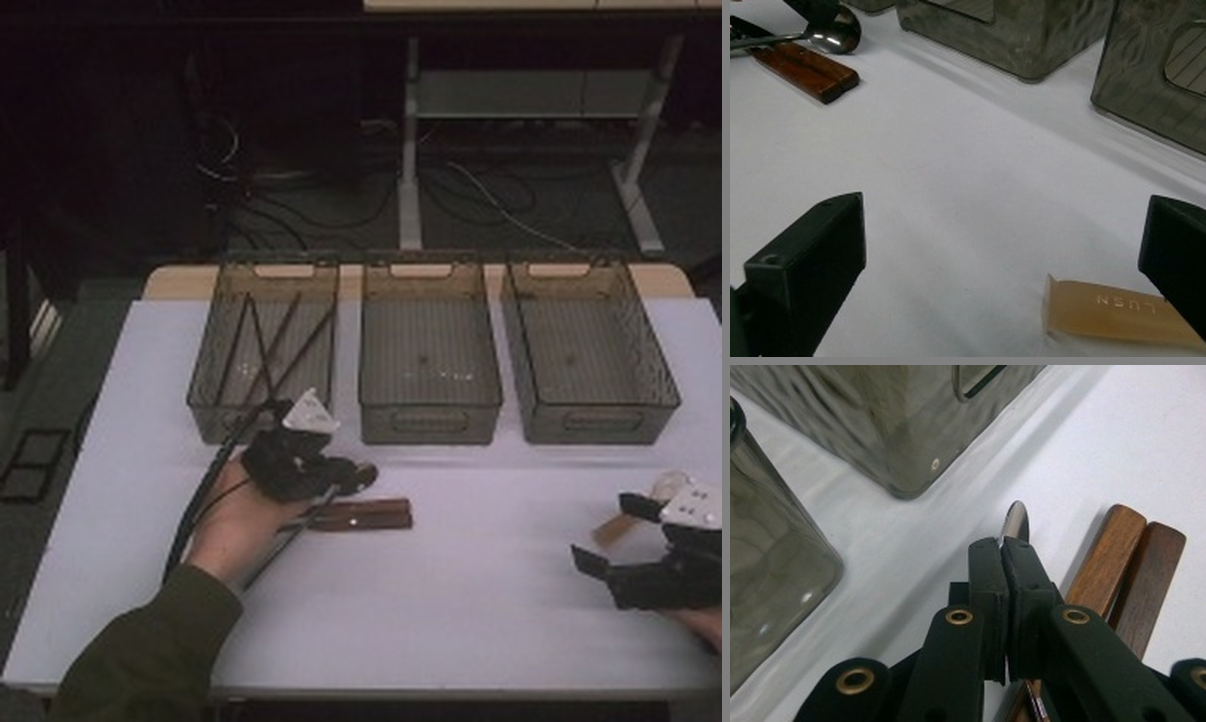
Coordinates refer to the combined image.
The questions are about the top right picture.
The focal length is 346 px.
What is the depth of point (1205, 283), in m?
0.073
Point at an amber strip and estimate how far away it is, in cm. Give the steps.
Pixel: (1108, 310)
Edges: (1124, 342), (1131, 291)
Span in the image = sqrt((1131 - 1124)**2 + (342 - 291)**2) = 51 px
Actual span ~ 1.7 cm
Distance from the camera = focal length * actual span / span in the image = 346 * 1.7 / 51 = 11.5 cm
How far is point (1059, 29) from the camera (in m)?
0.217
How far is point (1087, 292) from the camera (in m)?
0.120
